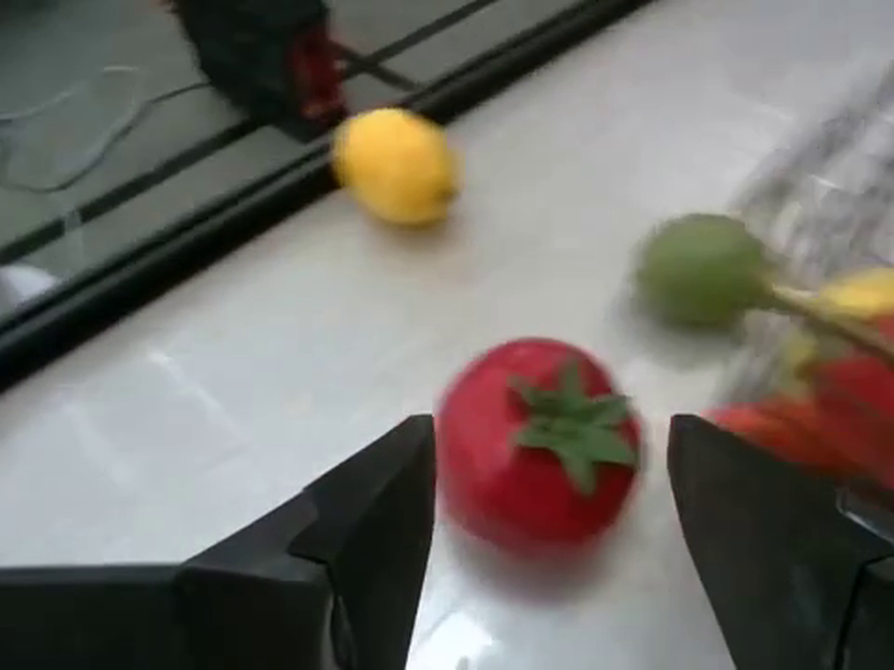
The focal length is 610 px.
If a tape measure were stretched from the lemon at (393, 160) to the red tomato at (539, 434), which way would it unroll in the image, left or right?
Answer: right
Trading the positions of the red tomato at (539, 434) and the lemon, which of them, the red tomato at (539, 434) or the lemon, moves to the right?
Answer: the lemon
